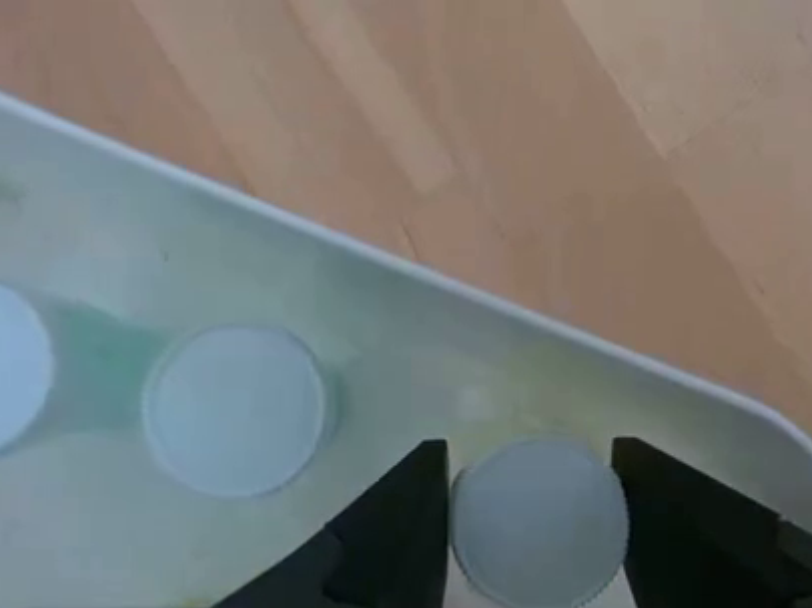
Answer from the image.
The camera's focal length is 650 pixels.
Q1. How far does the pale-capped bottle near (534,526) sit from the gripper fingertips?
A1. 1.7 cm

